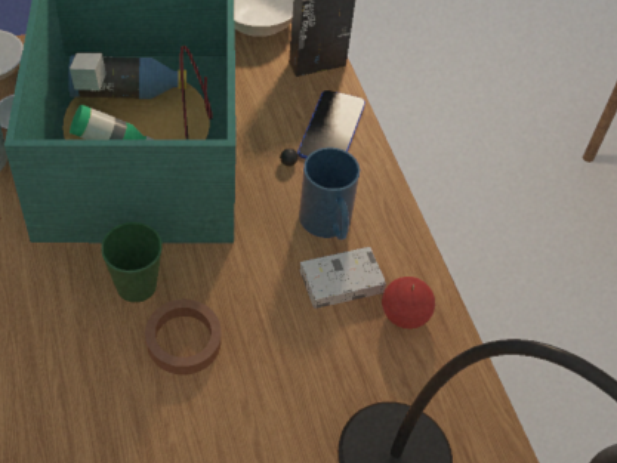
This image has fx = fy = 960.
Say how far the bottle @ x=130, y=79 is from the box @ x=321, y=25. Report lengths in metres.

0.32 m

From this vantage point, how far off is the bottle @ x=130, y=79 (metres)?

1.49 m

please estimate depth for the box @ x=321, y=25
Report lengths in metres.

1.53 m

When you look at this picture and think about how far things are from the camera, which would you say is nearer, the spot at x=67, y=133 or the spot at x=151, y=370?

the spot at x=151, y=370

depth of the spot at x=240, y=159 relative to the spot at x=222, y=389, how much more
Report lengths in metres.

0.23 m

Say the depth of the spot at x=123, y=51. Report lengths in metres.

1.60 m

